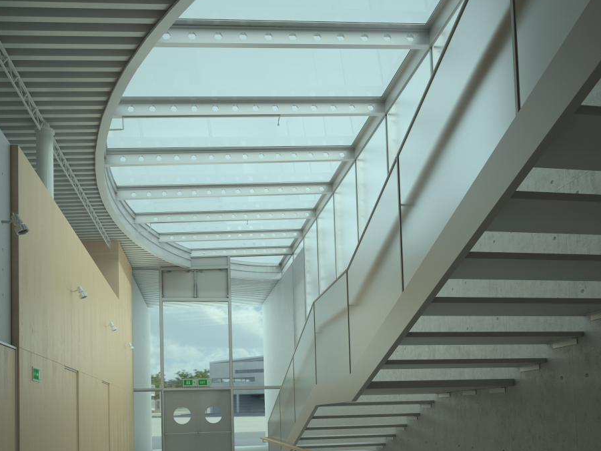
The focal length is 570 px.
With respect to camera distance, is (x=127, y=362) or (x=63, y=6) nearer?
(x=63, y=6)

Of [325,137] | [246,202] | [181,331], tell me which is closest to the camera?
[325,137]

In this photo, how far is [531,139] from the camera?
2591 millimetres

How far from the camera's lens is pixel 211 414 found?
619 inches

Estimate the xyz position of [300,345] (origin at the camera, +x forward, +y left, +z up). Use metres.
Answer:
(7.63, 0.00, -1.60)

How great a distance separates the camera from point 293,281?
1731 cm

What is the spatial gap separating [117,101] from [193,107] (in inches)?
65.8

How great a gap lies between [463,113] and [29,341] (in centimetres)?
488

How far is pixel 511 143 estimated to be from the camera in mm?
2754

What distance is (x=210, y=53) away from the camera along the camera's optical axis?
8095mm

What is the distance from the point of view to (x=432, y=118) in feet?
12.2

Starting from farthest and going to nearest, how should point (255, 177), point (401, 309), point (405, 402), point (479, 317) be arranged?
point (255, 177), point (405, 402), point (479, 317), point (401, 309)

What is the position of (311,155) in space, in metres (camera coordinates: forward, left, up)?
(11.45, -0.20, 1.25)

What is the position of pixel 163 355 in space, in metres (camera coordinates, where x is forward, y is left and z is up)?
(15.98, 3.95, -3.65)

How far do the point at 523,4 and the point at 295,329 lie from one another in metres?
14.5

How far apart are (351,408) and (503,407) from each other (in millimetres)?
5531

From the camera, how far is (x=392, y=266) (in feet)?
13.9

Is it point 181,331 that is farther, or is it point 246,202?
point 181,331

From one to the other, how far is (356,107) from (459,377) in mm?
4879

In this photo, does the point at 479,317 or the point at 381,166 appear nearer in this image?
the point at 479,317

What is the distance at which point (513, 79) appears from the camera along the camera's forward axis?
2.84 meters

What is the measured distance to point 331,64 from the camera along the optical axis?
863 centimetres

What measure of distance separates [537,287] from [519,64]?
2.79 metres
